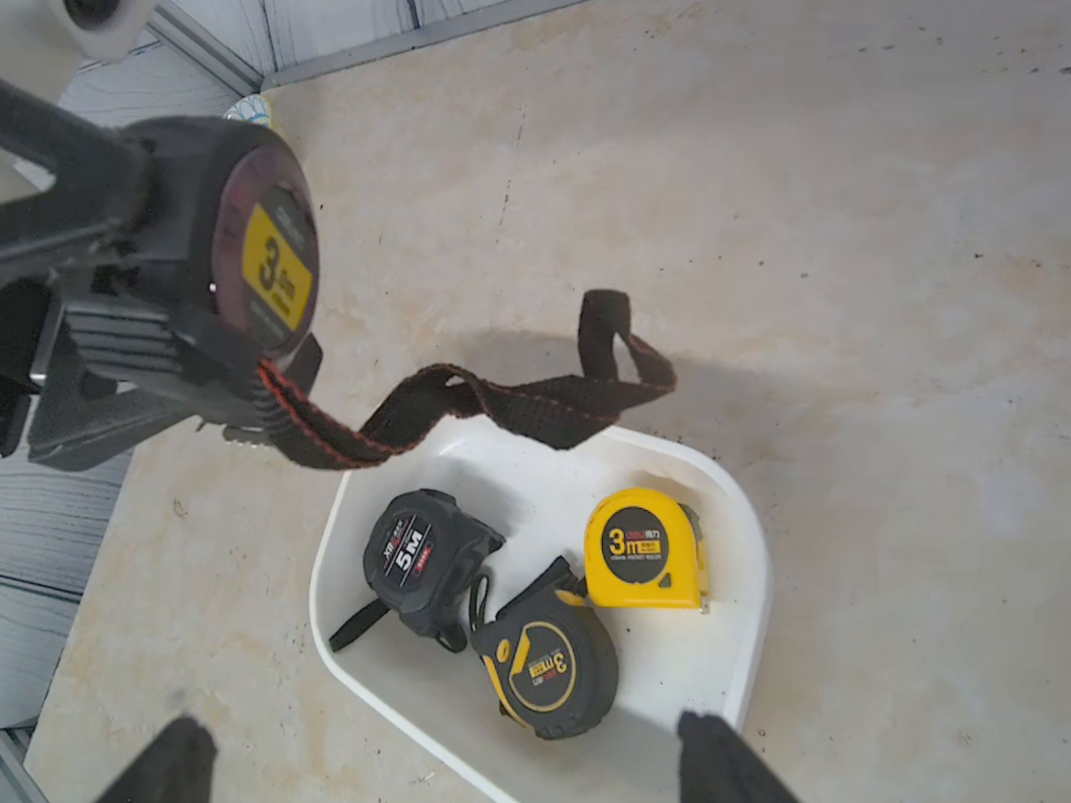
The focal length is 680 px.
Prompt: Does the yellow tape measure at pixel (640, 538) stretch wider than 8 cm? Yes or no?
Response: No.

Prompt: From where this photo was taken, how far away is the black tape measure at pixel (546, 647)?
Response: 33.5 cm.

Prompt: What's the camera's distance to the yellow tape measure at pixel (640, 538)?
Response: 33.0 cm.

